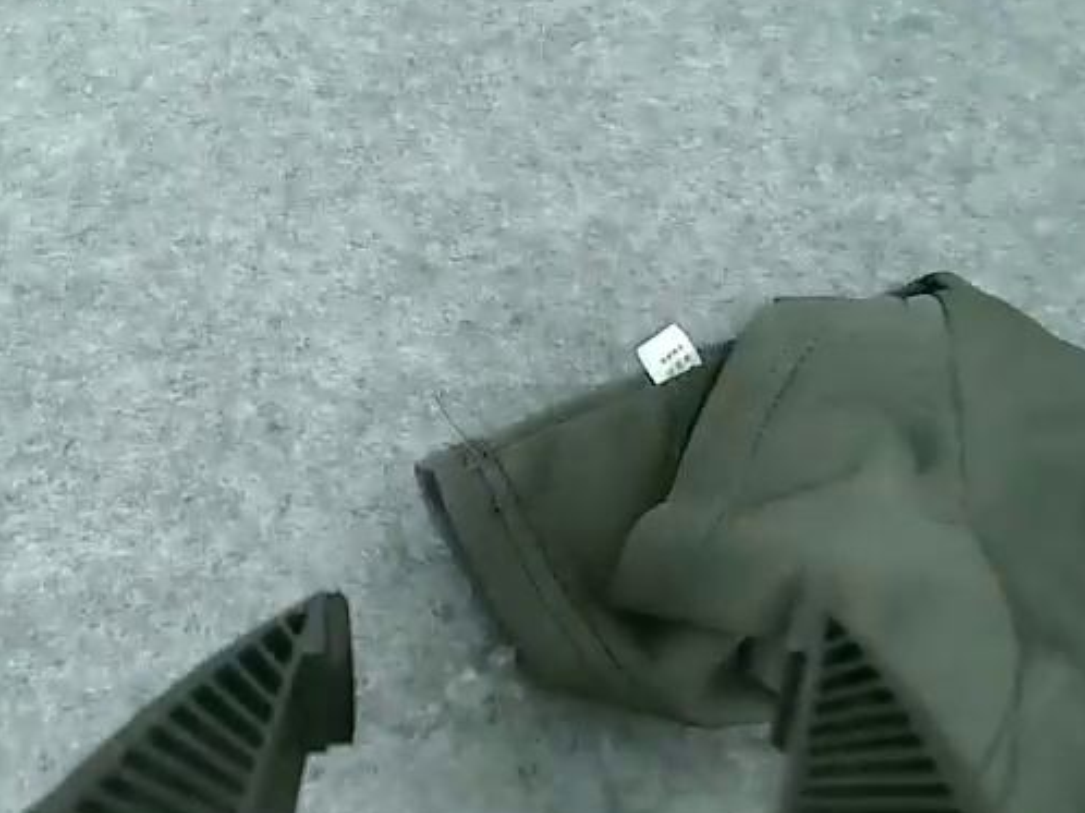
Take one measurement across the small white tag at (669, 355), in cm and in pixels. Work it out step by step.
Actual size ≈ 1.6 cm
Opposite edges: (645, 371), (689, 342)
Apparent size = √((689 − 645)² + (371 − 342)²) = 53 px
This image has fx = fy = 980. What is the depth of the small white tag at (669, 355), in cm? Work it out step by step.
Depth = focal length × actual size / apparent size = 980 × 1.6 / 53 = 29.6 cm
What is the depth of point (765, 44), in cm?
33.3
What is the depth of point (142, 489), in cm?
26.4
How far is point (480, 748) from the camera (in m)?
0.242
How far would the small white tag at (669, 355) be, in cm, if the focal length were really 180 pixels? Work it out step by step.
Depth = focal length × actual size / apparent size = 180 × 1.6 / 53 = 5.4 cm
